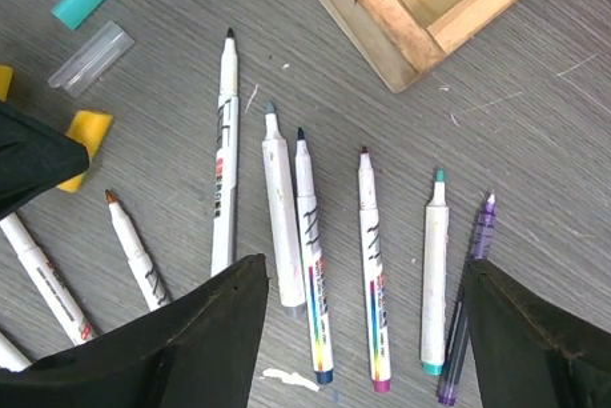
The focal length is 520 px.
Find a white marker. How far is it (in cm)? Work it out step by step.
Position in the image: (274, 147)
Edges: (269, 103), (295, 316)
Apparent span = sqrt((295 - 269)^2 + (316 - 103)^2) = 215 px
Actual span ≈ 11.1 cm
Depth = focal length * actual span / apparent span = 520 * 11.1 / 215 = 26.8 cm
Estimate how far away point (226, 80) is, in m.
0.262
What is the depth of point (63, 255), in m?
0.259
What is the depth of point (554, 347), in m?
0.083
